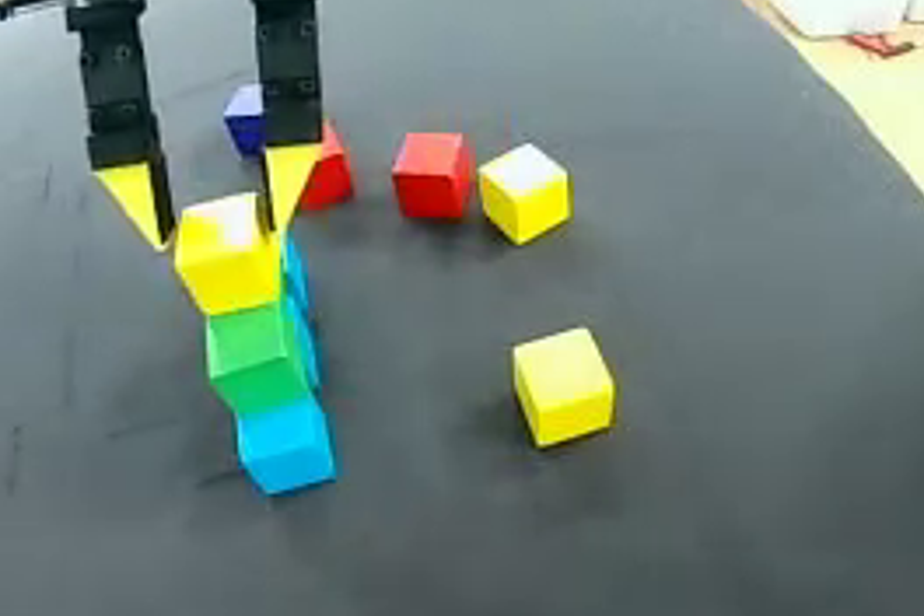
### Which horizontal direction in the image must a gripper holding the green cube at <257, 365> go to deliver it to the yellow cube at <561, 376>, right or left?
right

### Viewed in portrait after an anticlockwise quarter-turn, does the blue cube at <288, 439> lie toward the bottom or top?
bottom

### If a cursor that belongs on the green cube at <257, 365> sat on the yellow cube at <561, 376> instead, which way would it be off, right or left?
right

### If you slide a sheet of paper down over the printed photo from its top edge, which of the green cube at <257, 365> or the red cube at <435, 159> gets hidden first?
the red cube

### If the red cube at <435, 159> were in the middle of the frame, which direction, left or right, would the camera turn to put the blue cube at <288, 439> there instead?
left

